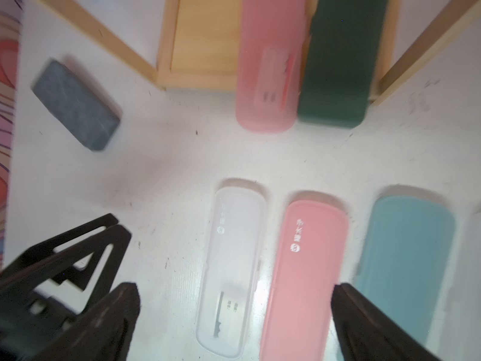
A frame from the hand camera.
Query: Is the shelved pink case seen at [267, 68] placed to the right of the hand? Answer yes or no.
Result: yes
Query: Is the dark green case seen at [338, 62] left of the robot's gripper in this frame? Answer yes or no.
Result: no
